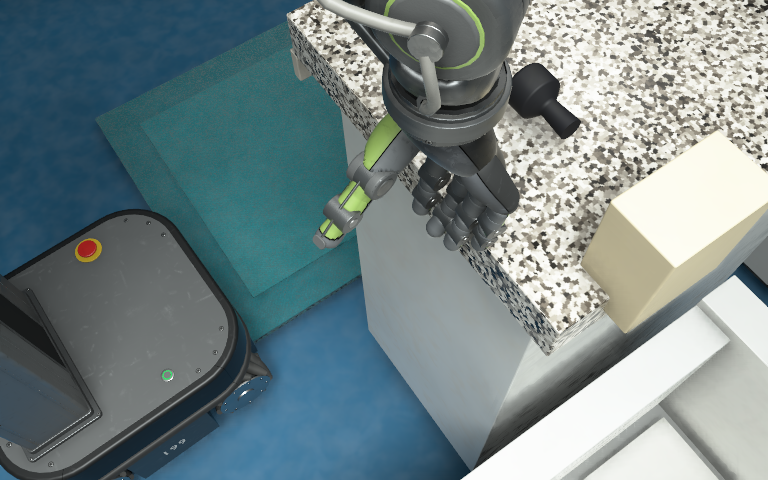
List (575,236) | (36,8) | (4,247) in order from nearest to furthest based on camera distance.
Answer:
(575,236), (4,247), (36,8)

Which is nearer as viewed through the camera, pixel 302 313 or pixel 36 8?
pixel 302 313

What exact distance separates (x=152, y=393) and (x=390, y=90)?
0.948 meters

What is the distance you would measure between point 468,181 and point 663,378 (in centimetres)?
61.5

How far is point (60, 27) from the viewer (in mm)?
1880

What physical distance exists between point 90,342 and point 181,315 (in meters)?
0.154

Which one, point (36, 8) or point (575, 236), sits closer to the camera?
point (575, 236)

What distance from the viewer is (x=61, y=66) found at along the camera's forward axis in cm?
181.7

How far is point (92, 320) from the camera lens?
1.231 meters

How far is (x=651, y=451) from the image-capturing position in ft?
3.674

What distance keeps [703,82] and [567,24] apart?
0.433ft

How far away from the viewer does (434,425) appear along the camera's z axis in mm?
1376

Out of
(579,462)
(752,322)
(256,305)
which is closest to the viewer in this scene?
(752,322)

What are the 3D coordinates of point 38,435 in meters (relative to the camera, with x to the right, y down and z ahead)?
(-0.521, 0.295, 1.093)

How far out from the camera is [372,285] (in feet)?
3.814

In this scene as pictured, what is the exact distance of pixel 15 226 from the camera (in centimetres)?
160.4

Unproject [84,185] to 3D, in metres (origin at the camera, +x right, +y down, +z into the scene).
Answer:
(-0.681, -0.124, 1.650)

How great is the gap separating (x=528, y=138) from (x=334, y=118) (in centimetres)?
111.4

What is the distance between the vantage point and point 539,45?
665mm

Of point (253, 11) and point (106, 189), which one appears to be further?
point (253, 11)

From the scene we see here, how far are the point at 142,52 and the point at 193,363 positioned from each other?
0.978 m

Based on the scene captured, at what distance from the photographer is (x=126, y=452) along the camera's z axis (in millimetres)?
1172

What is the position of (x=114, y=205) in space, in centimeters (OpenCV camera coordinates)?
(-60.3, -7.7, 162.3)
